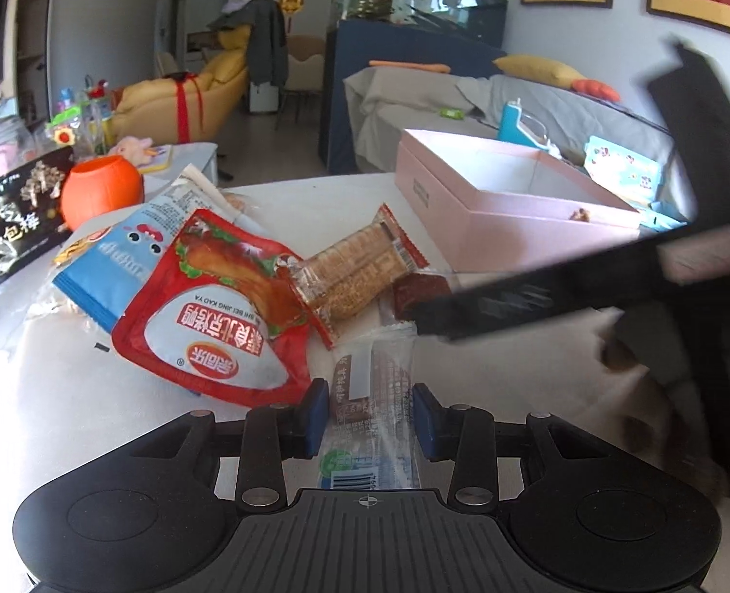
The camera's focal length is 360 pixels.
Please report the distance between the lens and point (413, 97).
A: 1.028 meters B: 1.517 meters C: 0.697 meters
B
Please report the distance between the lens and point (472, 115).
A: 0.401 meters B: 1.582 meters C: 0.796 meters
B
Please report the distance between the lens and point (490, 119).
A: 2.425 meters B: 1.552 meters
B
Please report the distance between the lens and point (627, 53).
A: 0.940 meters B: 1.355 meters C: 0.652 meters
A
